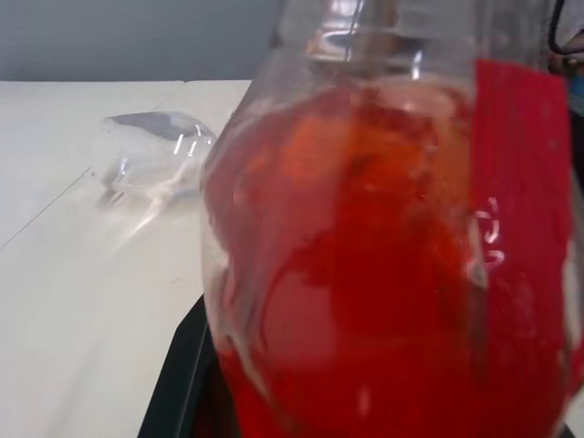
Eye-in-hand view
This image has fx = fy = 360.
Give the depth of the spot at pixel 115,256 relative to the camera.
24.6 centimeters
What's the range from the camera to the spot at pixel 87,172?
33.6 centimeters
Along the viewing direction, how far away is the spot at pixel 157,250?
24.9 centimeters
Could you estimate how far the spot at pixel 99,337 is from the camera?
19.4 centimeters
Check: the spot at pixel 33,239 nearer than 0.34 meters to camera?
Yes
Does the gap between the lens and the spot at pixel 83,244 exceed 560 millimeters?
No
